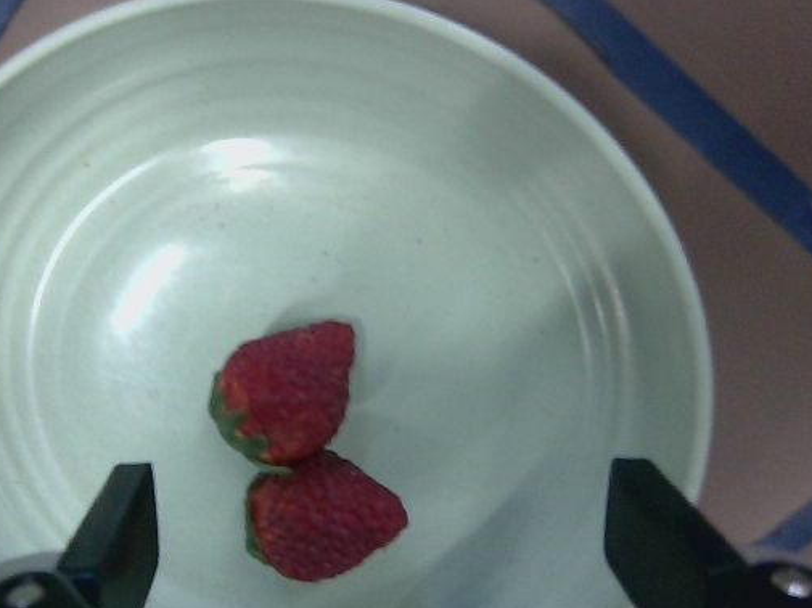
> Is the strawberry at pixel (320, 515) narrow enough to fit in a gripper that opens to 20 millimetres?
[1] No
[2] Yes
[1] No
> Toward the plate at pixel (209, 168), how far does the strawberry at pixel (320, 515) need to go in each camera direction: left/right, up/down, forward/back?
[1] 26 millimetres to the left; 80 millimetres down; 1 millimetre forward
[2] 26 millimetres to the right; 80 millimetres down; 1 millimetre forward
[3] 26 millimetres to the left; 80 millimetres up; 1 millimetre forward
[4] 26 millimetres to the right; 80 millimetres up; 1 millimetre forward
[3] 26 millimetres to the left; 80 millimetres up; 1 millimetre forward
